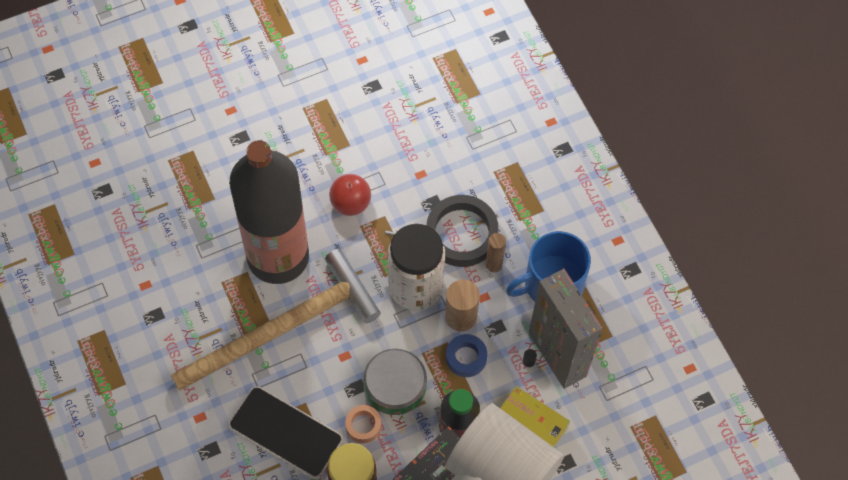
From the camera, how far is point (571,314)? -> about 1.86 m
what depth is the bottle at (458,411) at -> about 1.88 m
distance camera the box at (564,328) -> about 1.87 m
The jar at (416,266) is how far from the camera? -> about 1.94 m
